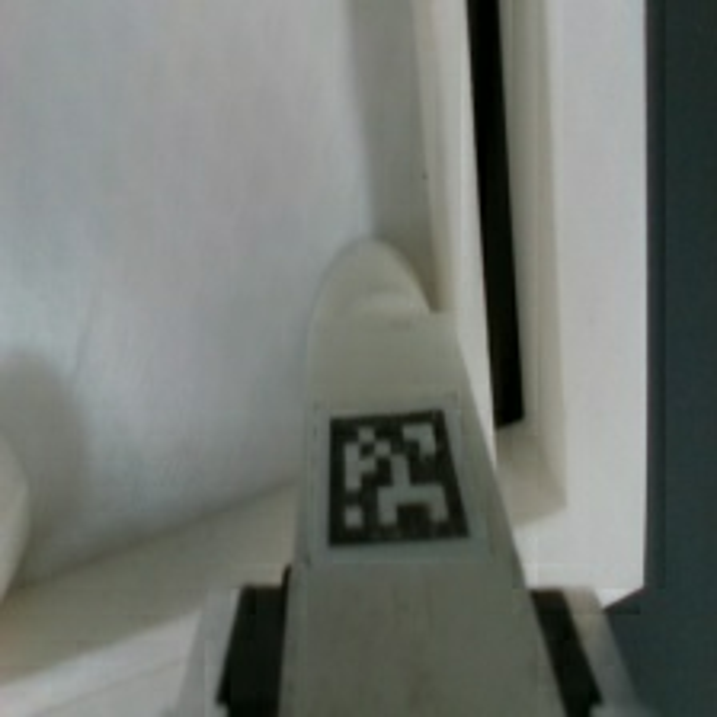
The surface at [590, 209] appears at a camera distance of 11.0 centimeters.
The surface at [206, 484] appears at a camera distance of 12.7 centimeters.
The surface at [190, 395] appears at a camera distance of 12.3 centimeters.
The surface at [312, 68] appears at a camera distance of 11.8 centimeters.
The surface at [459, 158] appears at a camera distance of 10.5 centimeters.
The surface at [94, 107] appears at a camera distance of 11.6 centimeters.
